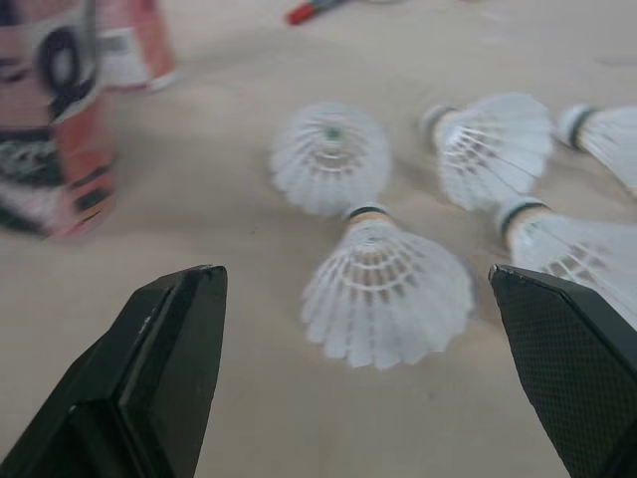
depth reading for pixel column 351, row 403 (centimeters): 14.4
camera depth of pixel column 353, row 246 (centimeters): 19.5
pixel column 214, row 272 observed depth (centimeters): 9.3
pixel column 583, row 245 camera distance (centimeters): 18.0
